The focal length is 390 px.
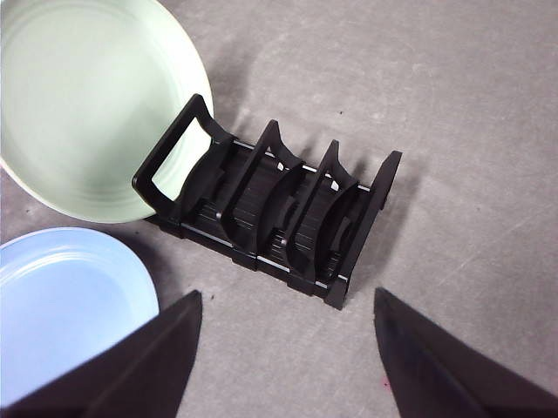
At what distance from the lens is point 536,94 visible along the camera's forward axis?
1.409 ft

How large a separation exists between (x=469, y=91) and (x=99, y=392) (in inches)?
18.27

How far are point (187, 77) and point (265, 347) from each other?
0.261m

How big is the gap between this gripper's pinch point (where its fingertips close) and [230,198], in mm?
185

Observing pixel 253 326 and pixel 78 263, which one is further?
pixel 78 263

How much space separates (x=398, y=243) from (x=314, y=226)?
78 mm

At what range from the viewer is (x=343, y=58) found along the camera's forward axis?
47.1 cm

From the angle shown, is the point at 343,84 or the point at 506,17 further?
the point at 506,17

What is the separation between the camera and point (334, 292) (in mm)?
301

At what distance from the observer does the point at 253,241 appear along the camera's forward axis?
338 mm

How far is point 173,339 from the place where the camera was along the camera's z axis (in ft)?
0.318

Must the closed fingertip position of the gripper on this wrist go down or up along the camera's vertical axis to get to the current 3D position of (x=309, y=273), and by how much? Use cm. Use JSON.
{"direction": "down", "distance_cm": 2.5}

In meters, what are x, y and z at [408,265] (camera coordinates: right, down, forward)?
(0.109, 0.051, 0.350)

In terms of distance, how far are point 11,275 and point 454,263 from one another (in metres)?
0.403

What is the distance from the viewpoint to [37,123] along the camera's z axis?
11.74 inches

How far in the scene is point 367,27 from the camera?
1.619 ft

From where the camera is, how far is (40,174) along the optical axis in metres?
0.294

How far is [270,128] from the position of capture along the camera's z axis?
34.1cm

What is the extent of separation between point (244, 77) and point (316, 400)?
35.1cm

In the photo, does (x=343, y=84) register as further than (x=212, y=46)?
No

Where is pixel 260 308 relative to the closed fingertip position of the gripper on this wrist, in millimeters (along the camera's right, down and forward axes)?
(-23, 58, 216)

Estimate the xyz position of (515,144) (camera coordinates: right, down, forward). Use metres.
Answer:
(0.233, -0.064, 0.401)

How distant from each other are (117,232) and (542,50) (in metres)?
0.514

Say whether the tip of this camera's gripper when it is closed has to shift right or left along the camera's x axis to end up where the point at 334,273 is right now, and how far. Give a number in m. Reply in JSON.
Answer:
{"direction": "right", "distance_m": 0.038}

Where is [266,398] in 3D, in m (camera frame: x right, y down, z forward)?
(-0.015, 0.149, 0.307)

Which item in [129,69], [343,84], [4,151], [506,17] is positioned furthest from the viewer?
[506,17]

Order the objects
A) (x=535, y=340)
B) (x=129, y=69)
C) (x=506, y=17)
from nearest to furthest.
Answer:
(x=535, y=340)
(x=129, y=69)
(x=506, y=17)
